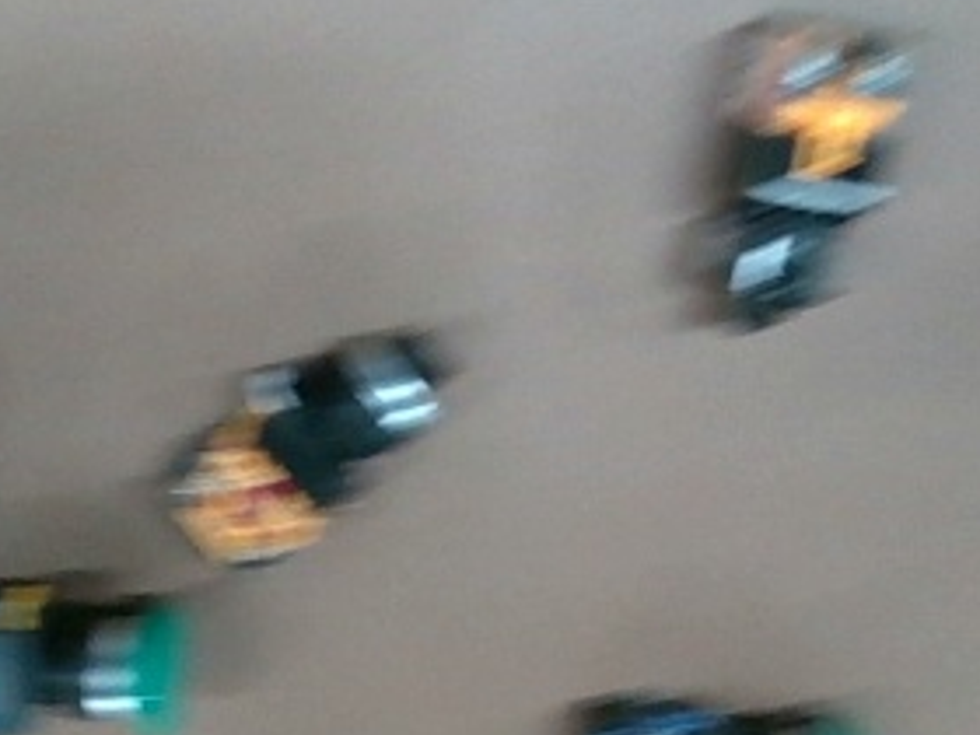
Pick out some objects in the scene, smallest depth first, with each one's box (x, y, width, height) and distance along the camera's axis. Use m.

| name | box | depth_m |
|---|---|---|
| small toy figure | [714, 18, 200, 311] | 0.321 |
| small toy figure | [168, 332, 276, 235] | 0.350 |

